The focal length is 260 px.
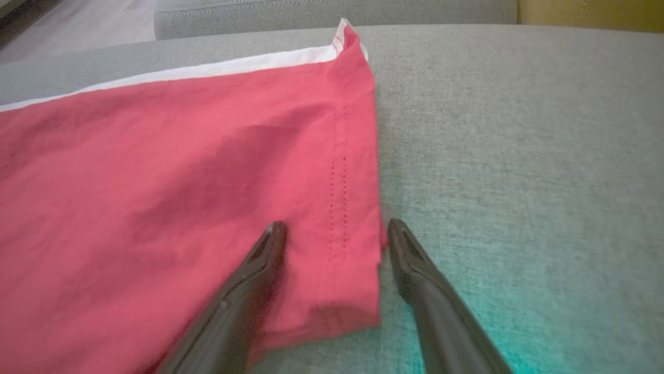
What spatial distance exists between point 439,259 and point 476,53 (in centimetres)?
13.8

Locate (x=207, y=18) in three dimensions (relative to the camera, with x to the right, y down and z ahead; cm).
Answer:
(-18.4, -27.9, 36.5)

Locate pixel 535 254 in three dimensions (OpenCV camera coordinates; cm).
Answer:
(7.3, 1.7, 9.0)

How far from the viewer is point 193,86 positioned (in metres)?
0.170

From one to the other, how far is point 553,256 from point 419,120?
81 mm

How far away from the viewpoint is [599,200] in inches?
3.80

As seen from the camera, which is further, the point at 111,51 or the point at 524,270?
the point at 111,51

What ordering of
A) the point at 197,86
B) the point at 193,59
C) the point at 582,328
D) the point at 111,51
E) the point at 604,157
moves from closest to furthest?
the point at 582,328
the point at 604,157
the point at 197,86
the point at 193,59
the point at 111,51

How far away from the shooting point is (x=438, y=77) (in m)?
0.144

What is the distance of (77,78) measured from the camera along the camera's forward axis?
0.716 feet

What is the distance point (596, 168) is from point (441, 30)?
13.1 cm

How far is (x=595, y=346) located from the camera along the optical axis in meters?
0.075

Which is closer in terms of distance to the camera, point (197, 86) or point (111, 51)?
point (197, 86)

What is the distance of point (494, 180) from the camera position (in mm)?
106

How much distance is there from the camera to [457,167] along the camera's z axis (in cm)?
11.1

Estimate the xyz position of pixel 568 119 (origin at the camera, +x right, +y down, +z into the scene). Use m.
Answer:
(0.113, -0.042, 0.118)

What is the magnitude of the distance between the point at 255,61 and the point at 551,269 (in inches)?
8.04

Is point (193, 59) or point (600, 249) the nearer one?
point (600, 249)

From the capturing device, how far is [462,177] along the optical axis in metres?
0.109

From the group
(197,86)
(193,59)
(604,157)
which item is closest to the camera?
(604,157)

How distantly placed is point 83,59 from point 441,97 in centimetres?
33.9

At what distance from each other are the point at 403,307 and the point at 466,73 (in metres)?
0.135

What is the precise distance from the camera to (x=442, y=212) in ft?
0.335
